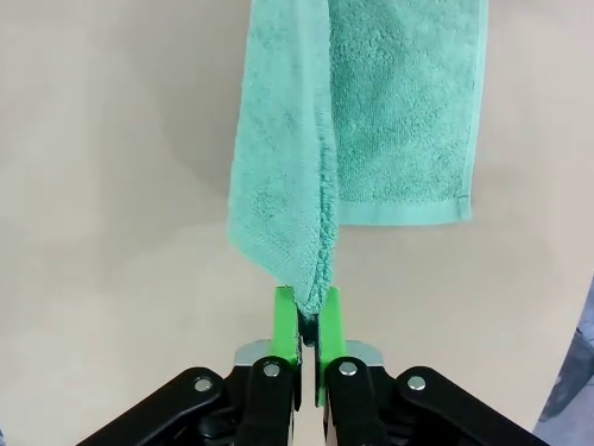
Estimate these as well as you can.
Quick one: depth of pixel [16, 331] in centimetres? Digits only.
31.7
If I'm looking through this camera, how far away is pixel [488, 228] in centimetres? Digits only.
31.8
Please compare pixel [96, 376] and pixel [23, 180] and say which is nearer to the camera.
pixel [23, 180]
Estimate depth: pixel [504, 286]. In centimetres, please. Digits only.
33.5
does the camera sit more than 40 centimetres from pixel [87, 246]
no
Can you tell how far pixel [13, 281] is from the camera in centimetres? Digits only.
30.3
Estimate, in the real 3D scene, the distance from pixel [16, 331] to pixel [23, 180]. In centimetres, please. Digits only.
14.0
